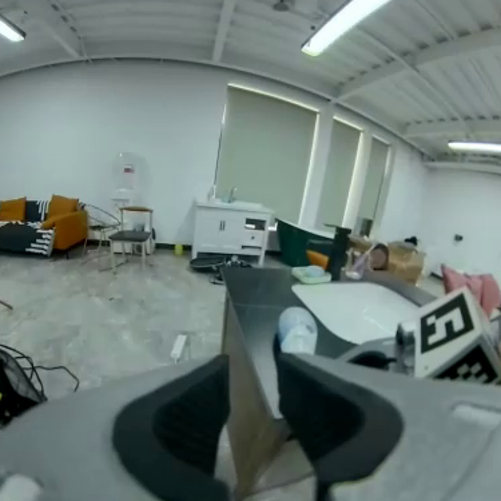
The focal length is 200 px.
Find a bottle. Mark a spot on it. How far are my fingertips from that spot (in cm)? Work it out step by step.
Where the fingertips would meet: pixel (261, 347), depth ≈ 11.0 cm
Bottle: pixel (298, 331), depth ≈ 29.8 cm
Ahead = object depth - fingertip depth = 29.8 - 11.0 = 18.8 cm
Right of the fingertips ≈ 7.1 cm
Down from the fingertips ≈ 6.7 cm
Straight-line distance = sqrt(ahead^2 + right^2 + down^2) = sqrt(18.8^2 + 7.1^2 + 6.7^2) = 21.2 cm
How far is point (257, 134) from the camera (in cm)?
267.1
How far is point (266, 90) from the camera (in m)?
2.447
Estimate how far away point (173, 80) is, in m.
2.082
